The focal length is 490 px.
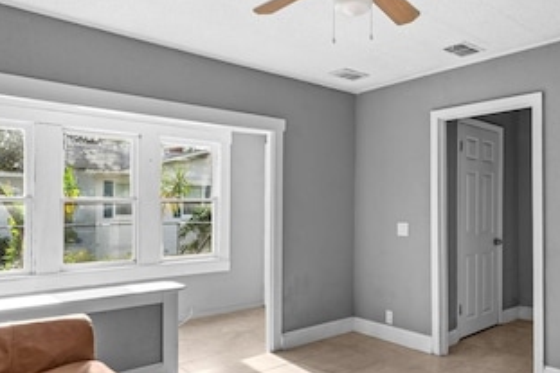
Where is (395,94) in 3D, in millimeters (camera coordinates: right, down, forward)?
(1127, -873, 4593)

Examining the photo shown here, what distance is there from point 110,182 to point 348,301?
9.30ft

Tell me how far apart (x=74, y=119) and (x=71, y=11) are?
6.96 feet

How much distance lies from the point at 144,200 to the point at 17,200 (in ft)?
3.81

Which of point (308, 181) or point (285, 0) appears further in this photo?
point (308, 181)

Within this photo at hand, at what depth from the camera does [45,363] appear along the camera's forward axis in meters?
2.54

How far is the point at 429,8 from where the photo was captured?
9.45 ft

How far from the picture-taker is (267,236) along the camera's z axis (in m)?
4.44

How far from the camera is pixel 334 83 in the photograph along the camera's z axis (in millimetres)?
4721

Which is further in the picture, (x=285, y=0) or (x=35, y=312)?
(x=35, y=312)

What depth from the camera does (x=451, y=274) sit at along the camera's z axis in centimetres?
436

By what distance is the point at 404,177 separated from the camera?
14.7 ft

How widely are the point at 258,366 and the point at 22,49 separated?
276 centimetres

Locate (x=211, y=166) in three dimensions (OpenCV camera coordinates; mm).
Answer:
(-784, -231, 6200)

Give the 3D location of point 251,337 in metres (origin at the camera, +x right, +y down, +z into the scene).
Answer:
(-0.25, 1.51, 4.88)

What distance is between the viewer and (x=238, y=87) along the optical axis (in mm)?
4233

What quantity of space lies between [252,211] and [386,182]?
2.27 metres

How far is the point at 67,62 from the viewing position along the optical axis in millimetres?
3459

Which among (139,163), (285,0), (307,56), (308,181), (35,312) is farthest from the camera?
(139,163)

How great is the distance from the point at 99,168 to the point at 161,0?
2878 mm

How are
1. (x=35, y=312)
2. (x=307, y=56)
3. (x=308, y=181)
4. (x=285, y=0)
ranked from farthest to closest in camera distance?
(x=308, y=181)
(x=307, y=56)
(x=35, y=312)
(x=285, y=0)

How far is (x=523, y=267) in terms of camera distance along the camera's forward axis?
17.4 feet

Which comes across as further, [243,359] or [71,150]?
[71,150]
